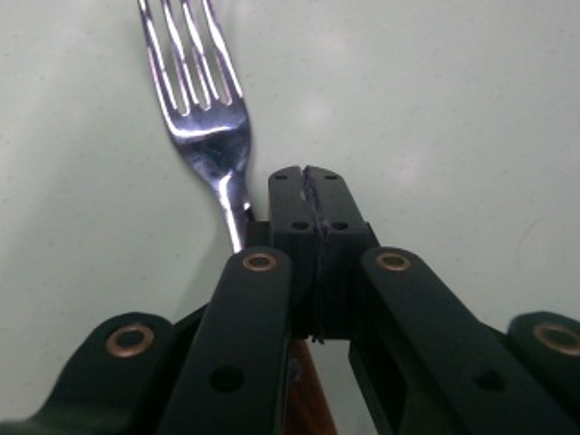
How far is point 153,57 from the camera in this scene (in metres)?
0.117

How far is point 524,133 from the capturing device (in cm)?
13.0

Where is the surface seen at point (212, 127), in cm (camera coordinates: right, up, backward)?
(-2.3, 2.6, -11.5)

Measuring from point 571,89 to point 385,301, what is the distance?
12.2cm

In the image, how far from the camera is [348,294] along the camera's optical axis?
80 millimetres

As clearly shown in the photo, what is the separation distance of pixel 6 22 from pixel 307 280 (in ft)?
0.383

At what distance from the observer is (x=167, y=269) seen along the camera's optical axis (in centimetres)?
10.5

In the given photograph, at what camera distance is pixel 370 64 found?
12.7 centimetres

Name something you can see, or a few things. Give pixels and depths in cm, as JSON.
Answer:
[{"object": "fork", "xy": [203, 116], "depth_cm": 11.5}]

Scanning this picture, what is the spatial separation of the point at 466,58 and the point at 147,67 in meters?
0.103

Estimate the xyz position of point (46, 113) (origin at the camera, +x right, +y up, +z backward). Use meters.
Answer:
(-0.069, 0.030, -0.109)

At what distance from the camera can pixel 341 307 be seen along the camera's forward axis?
81mm

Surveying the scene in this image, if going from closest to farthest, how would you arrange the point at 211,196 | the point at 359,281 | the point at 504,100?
1. the point at 359,281
2. the point at 211,196
3. the point at 504,100

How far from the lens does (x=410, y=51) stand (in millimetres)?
131

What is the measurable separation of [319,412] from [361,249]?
1.66 inches

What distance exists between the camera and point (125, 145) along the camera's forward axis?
0.362ft

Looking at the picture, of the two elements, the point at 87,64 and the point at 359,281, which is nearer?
the point at 359,281

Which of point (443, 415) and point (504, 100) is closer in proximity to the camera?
point (443, 415)
